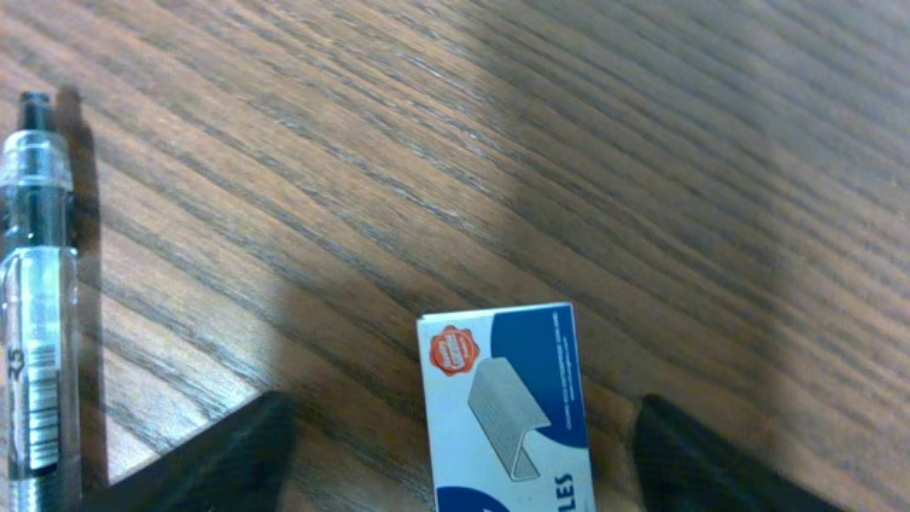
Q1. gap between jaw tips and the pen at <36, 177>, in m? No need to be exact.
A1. 0.10m

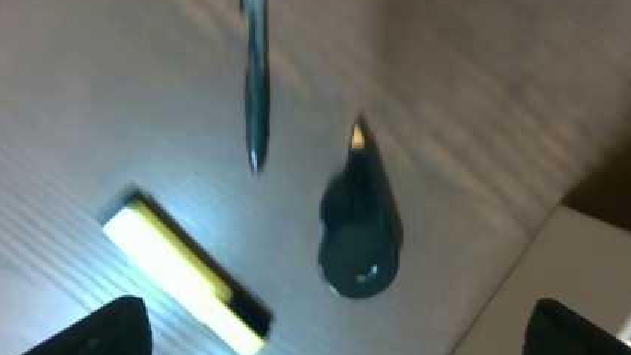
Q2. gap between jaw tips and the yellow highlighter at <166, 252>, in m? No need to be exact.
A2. 0.20m

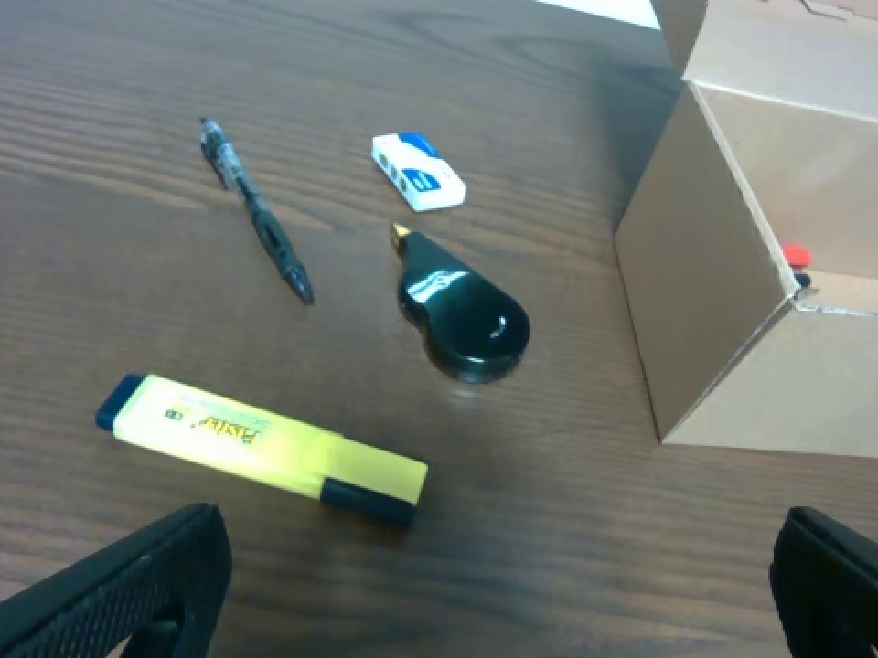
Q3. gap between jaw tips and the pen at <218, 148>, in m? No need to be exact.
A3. 0.29m

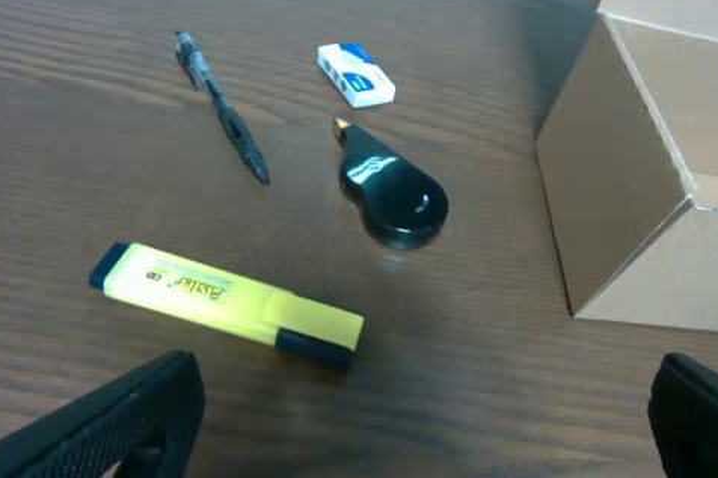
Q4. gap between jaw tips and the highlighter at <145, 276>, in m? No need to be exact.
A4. 0.16m

